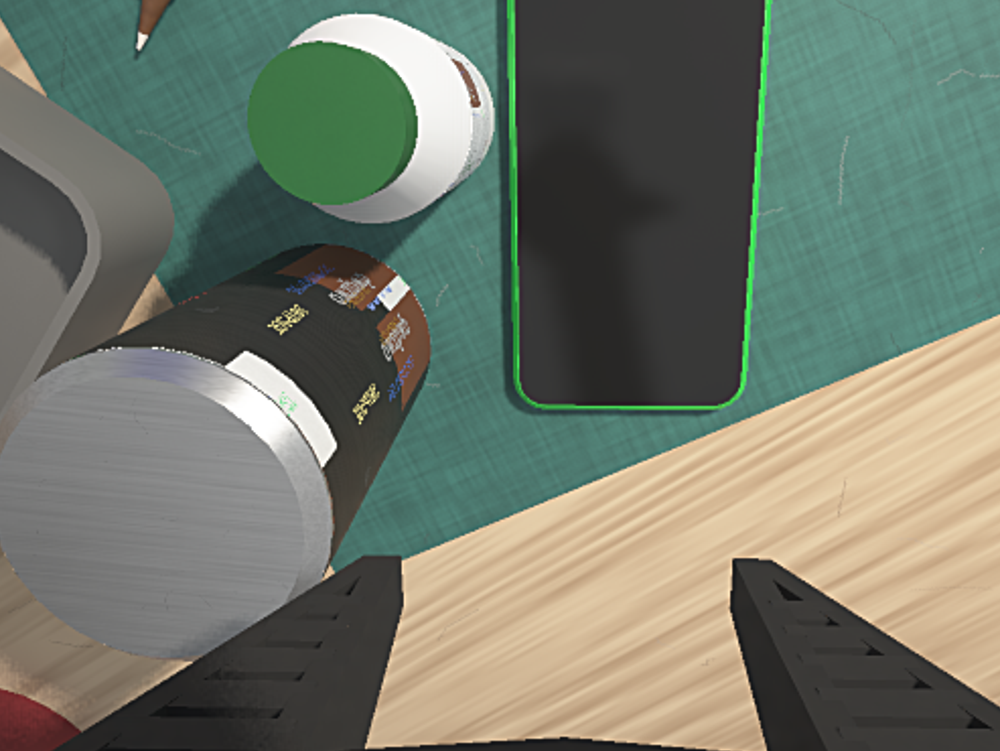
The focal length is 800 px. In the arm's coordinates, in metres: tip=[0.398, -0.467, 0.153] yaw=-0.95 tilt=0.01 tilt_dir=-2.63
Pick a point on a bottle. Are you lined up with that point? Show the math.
Bottle: pixel (370, 118)
Going straight down, the gripper lands at: (567, 292)
Error right in the image ≈ -0.038 m
Error up in the image ≈ 0.054 m
Image right, in the arm's axes = (cos(yaw), sin(yaw)) = (cos(-0.95), sin(-0.95)) = (0.582, -0.813)
Image up, in the arm's axes = (-sin(yaw), cos(yaw)) = (0.813, 0.582)
Move = error right × image right + error up × image up = -0.038 × (0.582, -0.813) + 0.054 × (0.813, 0.582) = (0.022, 0.062) m
Goal = tip + move = (0.398, -0.467) + (0.022, 0.062) = (0.420, -0.405) m
Distance to move = √(0.022² + 0.062²) = 0.066 m
Lined up (within 0.02 m)? 0.066 ≥ 0.02, so no
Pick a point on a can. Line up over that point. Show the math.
Can: pixel (209, 451)
Going straight down, the gripper lands at: (567, 292)
Error right in the image ≈ -0.064 m
Error up in the image ≈ -0.003 m
Image right, in the arm's axes = (cos(yaw), sin(yaw)) = (cos(-0.95), sin(-0.95)) = (0.582, -0.813)
Image up, in the arm's axes = (-sin(yaw), cos(yaw)) = (0.813, 0.582)
Move = error right × image right + error up × image up = -0.064 × (0.582, -0.813) + (-0.003) × (0.813, 0.582) = (-0.040, 0.050) m
Goal = tip + move = (0.398, -0.467) + (-0.040, 0.050) = (0.358, -0.417) m
Distance to move = √((-0.040)² + 0.050²) = 0.064 m
Already lined up (within 0.02 m)? 0.064 ≥ 0.02, so no
